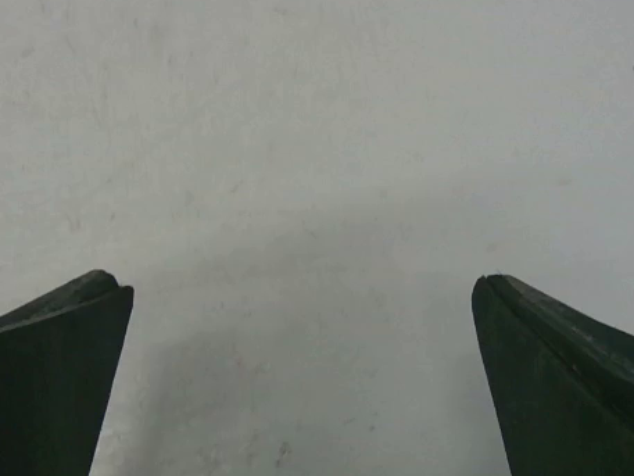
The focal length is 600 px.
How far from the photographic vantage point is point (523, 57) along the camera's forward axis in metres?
0.271

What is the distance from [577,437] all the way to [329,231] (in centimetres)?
13.3

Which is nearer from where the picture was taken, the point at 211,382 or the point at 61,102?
the point at 211,382

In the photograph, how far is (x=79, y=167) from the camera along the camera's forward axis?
8.61 inches

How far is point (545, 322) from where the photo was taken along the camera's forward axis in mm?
108

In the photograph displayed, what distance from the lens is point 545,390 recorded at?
0.109 metres

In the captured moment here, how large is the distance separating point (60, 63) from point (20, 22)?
1.11 inches

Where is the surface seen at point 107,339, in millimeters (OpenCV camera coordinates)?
(-47, 23, 136)

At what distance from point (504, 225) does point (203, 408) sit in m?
0.128

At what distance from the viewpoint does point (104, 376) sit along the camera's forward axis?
0.438 feet

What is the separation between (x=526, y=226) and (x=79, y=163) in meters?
0.170

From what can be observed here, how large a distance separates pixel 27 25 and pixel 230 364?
6.52 inches

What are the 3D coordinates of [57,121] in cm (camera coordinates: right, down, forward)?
(-9.9, -4.4, 22.6)

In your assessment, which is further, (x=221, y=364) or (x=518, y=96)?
(x=518, y=96)

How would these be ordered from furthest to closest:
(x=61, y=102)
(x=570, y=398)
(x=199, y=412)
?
(x=61, y=102) → (x=199, y=412) → (x=570, y=398)

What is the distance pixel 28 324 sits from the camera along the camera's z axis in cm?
10.6

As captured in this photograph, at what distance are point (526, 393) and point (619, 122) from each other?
7.36 inches

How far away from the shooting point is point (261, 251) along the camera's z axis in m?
0.214

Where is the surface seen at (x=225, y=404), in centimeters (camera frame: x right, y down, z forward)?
(-2.9, 5.2, 19.0)

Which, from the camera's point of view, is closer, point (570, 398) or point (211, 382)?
point (570, 398)

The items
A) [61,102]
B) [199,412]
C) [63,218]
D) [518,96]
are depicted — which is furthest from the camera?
[518,96]

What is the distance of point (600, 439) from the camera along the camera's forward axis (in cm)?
9.0

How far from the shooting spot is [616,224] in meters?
0.237
